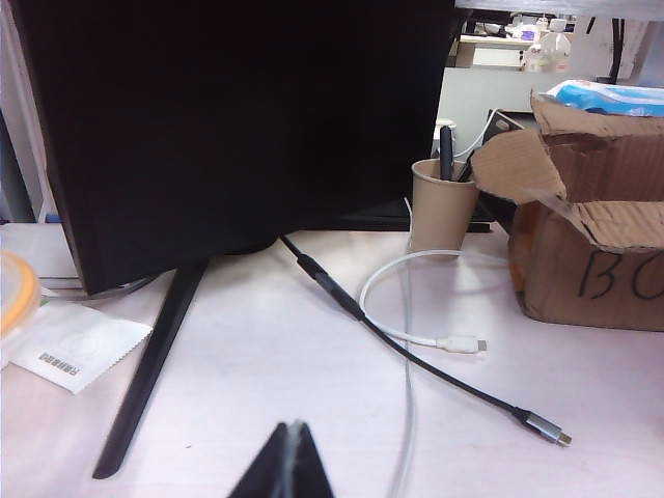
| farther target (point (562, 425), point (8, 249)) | point (8, 249) |
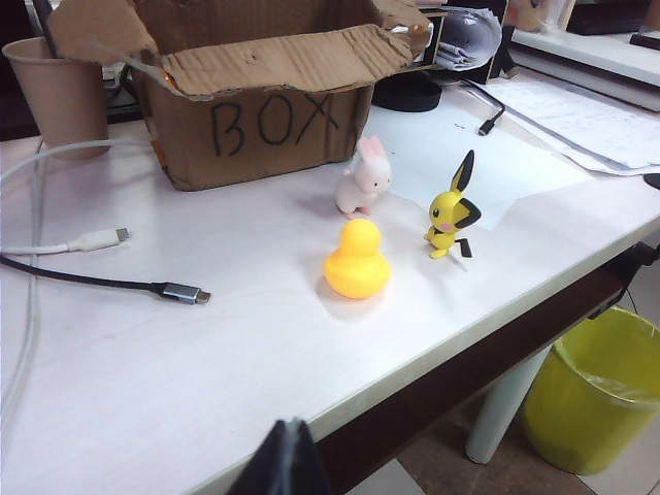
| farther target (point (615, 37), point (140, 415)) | point (615, 37) |
